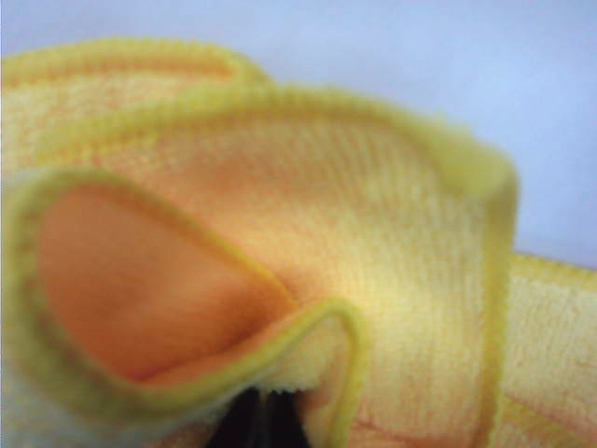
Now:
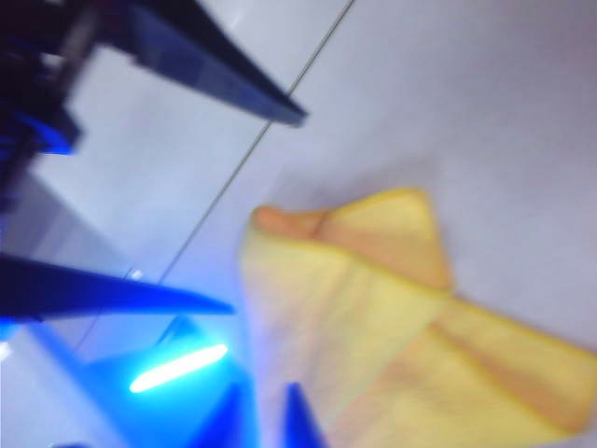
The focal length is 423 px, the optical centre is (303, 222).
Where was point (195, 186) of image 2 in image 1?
out of view
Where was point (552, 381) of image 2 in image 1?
out of view
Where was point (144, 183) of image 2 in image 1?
out of view
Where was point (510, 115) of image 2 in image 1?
out of view
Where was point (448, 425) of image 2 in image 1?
out of view
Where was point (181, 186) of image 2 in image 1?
out of view
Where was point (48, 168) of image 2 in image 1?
out of view
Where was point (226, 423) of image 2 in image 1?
on the gripper
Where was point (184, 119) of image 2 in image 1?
out of view
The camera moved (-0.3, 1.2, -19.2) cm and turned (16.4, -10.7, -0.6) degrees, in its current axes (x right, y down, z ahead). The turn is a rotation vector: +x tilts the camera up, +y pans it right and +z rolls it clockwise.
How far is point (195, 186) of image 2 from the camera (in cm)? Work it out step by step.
In image 1: out of view, so can't triangulate
Depth: about 29.9 cm
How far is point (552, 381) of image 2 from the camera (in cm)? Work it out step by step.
In image 1: out of view, so can't triangulate
Depth: about 23.2 cm
